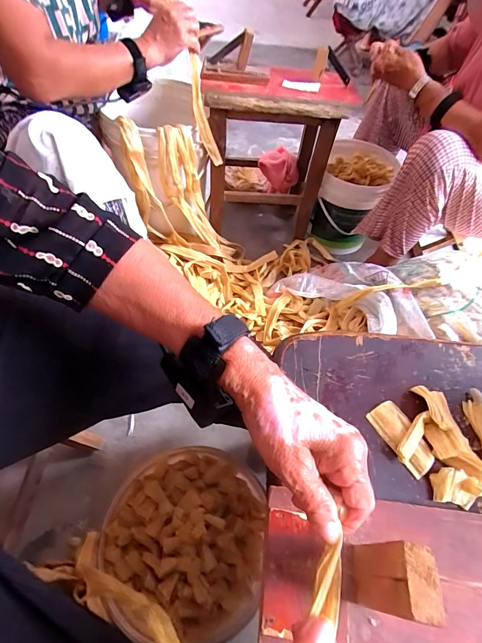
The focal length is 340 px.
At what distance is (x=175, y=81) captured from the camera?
36.34 inches

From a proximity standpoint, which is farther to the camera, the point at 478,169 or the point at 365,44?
the point at 365,44

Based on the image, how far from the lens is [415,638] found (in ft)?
0.857

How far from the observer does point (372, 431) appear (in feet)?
1.209

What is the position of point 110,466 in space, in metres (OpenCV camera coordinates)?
(-0.272, 0.302, 0.718)

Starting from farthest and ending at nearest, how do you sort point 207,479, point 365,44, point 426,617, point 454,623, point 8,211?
point 365,44, point 207,479, point 454,623, point 8,211, point 426,617

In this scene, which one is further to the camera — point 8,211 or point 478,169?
point 478,169

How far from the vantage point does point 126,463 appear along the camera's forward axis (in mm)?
720

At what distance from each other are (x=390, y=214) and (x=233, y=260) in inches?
17.42

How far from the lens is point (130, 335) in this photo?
0.384 metres

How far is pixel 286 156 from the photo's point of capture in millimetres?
1044

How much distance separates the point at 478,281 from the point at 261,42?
2.068 meters

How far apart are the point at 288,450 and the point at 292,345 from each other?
20.2cm

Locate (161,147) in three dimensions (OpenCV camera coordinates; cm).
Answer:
(-17.9, -39.5, 78.0)

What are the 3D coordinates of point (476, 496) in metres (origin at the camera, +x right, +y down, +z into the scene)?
(0.229, 0.170, 0.335)

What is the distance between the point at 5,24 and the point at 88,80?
0.414ft

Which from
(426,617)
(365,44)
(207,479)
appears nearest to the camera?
(426,617)

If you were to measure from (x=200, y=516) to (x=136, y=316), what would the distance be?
34.6cm

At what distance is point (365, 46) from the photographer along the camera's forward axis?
186.8 cm

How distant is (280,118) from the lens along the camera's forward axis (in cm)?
80.1

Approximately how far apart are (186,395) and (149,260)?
0.387 ft

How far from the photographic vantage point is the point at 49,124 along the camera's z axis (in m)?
0.570
